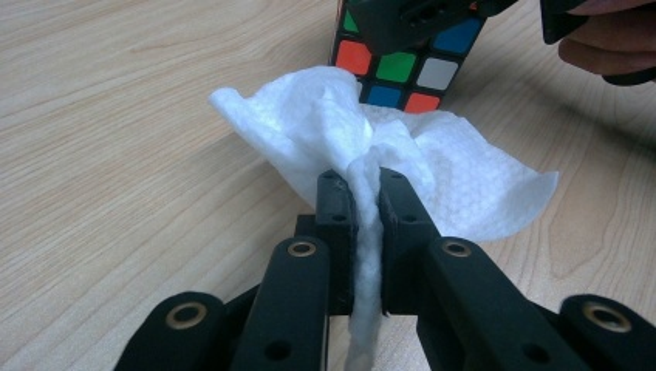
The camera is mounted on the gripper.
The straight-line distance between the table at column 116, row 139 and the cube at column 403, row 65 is 128 millimetres.
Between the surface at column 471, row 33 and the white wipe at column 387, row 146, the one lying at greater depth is the surface at column 471, row 33.
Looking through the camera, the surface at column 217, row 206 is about 132 millimetres away.
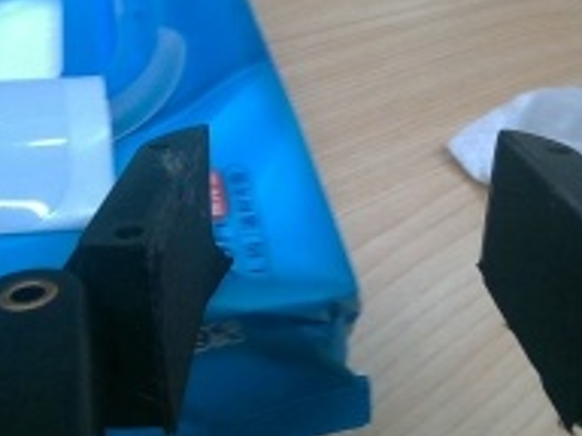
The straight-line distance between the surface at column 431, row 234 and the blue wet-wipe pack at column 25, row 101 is 126 millimetres.
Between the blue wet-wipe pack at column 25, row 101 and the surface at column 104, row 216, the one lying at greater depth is the blue wet-wipe pack at column 25, row 101.
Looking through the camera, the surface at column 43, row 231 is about 119 millimetres away.
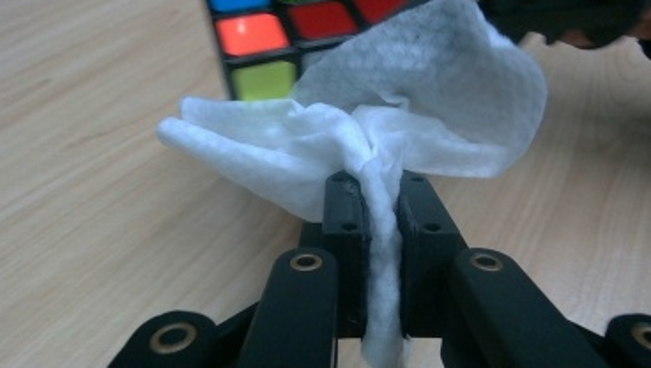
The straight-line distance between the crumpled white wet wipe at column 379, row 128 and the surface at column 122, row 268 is 124 millimetres.
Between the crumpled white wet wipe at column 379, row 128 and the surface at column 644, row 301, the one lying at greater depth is the surface at column 644, row 301.
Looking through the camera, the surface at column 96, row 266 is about 158 millimetres away.
